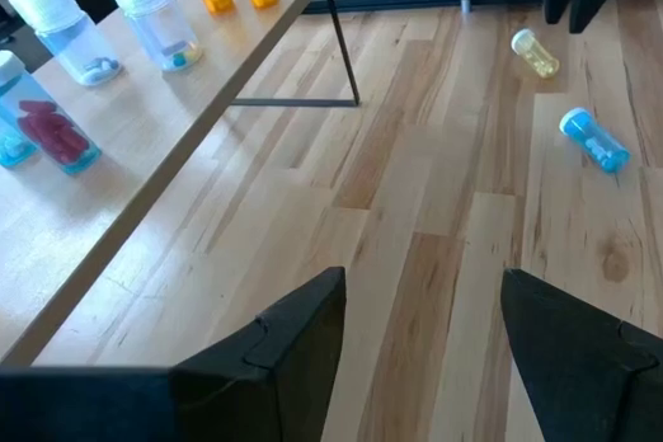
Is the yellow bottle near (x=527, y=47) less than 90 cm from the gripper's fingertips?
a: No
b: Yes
b: Yes
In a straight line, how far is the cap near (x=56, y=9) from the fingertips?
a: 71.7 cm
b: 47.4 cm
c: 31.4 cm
c: 31.4 cm
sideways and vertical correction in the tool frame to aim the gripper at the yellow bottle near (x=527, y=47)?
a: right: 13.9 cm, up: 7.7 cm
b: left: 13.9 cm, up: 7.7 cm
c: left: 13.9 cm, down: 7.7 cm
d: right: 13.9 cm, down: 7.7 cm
a: right: 13.9 cm, up: 7.7 cm
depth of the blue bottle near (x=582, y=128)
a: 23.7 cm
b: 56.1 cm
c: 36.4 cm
c: 36.4 cm
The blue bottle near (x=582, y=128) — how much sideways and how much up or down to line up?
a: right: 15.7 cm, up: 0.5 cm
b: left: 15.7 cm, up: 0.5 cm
a: right: 15.7 cm, up: 0.5 cm
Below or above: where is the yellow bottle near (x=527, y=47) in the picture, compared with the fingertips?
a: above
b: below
a: above
